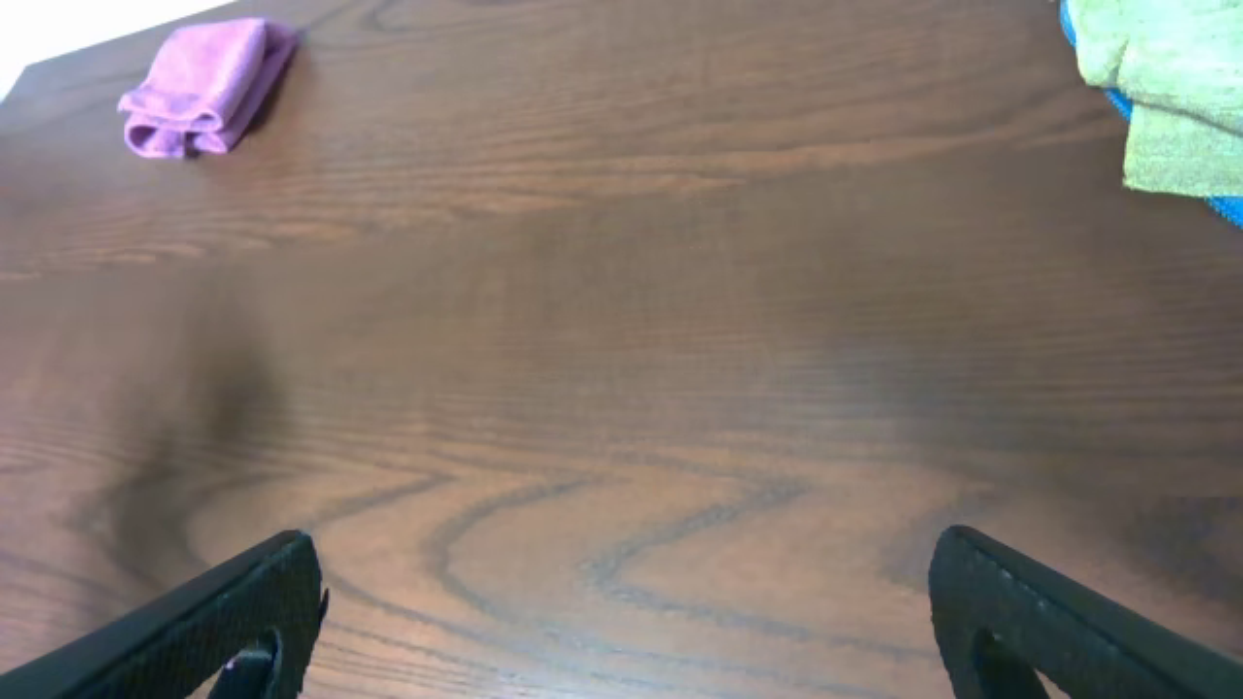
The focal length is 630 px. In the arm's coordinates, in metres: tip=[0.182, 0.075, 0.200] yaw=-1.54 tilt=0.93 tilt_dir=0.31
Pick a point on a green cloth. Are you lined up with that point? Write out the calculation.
Green cloth: pixel (1158, 49)
Spot straight below the gripper: (781, 627)
Gap right in the image ≈ 0.194 m
Gap up in the image ≈ 0.233 m
Image right, in the arm's axes = (cos(yaw), sin(yaw)) = (cos(-1.54), sin(-1.54)) = (0.031, -1.000)
Image up, in the arm's axes = (-sin(yaw), cos(yaw)) = (1.000, 0.031)
Move = gap right × image right + gap up × image up = 0.194 × (0.031, -1.000) + 0.233 × (1.000, 0.031) = (0.239, -0.187) m
New position = tip + move = (0.182, 0.075) + (0.239, -0.187) = (0.421, -0.112) m
Length of the move = √(0.239² + (-0.187)²) = 0.303 m
Lined up (within 0.02 m)? 0.303 ≥ 0.02, so no
